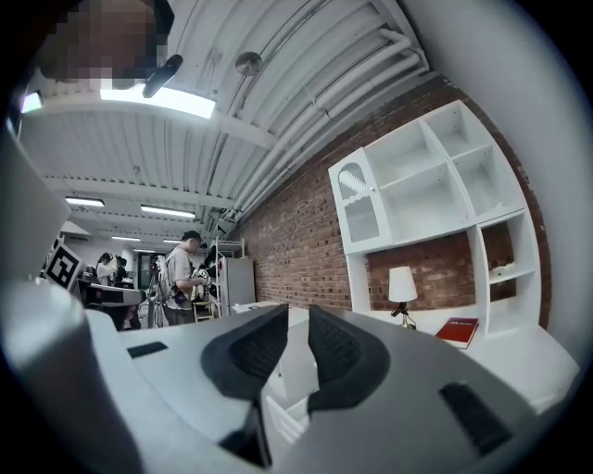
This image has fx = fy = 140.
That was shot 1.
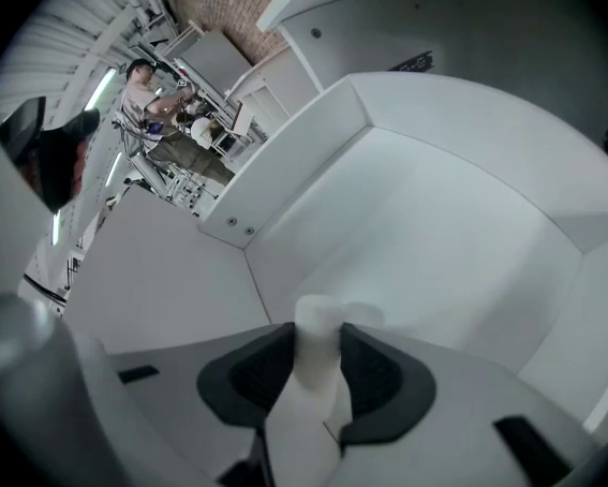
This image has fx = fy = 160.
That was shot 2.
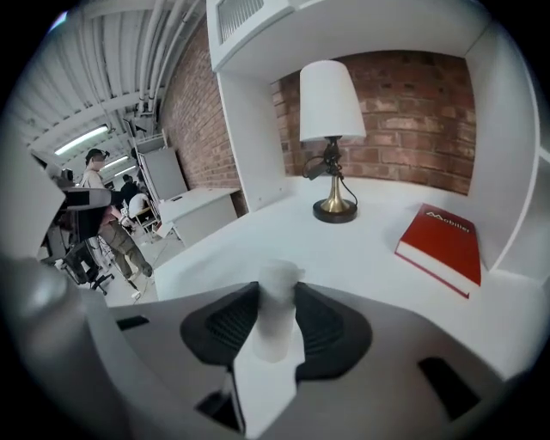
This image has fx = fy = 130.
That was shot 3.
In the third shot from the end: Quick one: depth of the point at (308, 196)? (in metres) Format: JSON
{"estimate_m": 1.6}
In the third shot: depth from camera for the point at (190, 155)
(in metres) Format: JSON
{"estimate_m": 1.4}
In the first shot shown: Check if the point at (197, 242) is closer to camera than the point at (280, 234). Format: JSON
{"estimate": true}
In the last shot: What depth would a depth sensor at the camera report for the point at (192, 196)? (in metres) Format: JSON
{"estimate_m": 1.2}
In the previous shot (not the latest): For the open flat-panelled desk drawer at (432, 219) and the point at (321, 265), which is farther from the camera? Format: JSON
{"estimate": "point at (321, 265)"}
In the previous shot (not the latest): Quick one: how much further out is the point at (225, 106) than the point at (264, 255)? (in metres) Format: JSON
{"estimate_m": 1.3}
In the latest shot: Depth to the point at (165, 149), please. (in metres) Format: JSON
{"estimate_m": 1.5}
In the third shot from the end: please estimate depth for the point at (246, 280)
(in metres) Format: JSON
{"estimate_m": 2.4}
